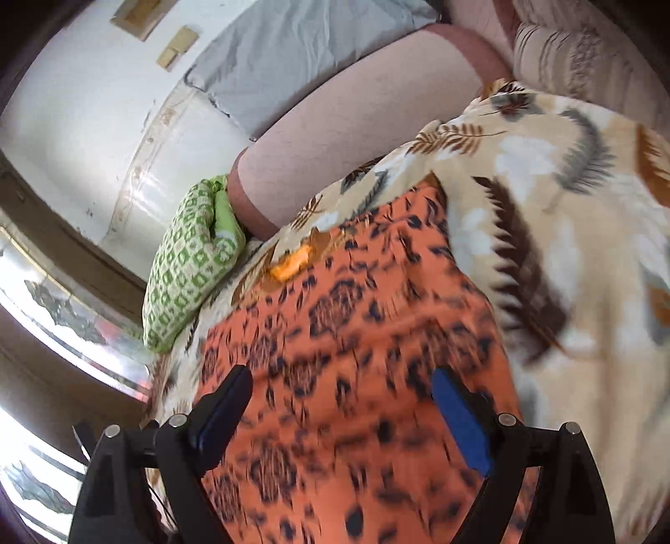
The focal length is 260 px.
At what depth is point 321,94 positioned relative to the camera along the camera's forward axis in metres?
0.480

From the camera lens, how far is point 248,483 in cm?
22.5

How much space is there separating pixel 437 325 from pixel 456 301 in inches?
1.05

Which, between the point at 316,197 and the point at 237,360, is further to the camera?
the point at 316,197

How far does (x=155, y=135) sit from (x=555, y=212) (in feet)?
3.771

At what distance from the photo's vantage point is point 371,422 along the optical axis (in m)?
0.189

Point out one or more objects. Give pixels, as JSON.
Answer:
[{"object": "striped cushion", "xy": [578, 55]}]

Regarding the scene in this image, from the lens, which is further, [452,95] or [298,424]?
[452,95]

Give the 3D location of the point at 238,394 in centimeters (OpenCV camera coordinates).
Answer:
(-4.1, 4.1, 9.3)

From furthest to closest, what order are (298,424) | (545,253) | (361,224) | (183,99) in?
(183,99), (361,224), (298,424), (545,253)

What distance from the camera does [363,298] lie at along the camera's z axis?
0.897ft

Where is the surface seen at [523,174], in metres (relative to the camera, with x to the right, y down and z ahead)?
(0.205, -0.134, 0.212)

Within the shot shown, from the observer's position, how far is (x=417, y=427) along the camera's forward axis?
0.536ft

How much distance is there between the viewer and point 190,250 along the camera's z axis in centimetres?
57.3

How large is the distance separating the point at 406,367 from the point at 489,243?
0.471 ft

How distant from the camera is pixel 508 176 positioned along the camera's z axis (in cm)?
22.8

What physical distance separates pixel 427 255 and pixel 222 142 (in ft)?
2.842

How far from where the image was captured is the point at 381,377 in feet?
0.714
